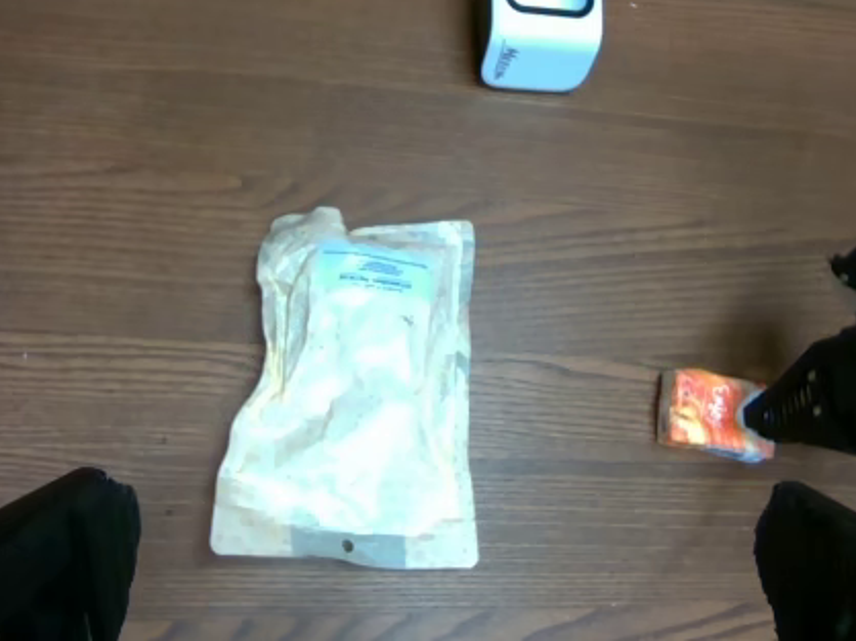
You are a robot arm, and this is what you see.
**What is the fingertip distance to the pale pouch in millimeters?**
314mm.

